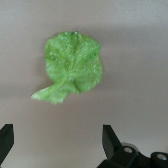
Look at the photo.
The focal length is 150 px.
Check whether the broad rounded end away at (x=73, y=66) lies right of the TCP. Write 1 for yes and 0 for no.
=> 1
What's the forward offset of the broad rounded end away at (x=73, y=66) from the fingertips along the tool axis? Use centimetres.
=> 14.1cm
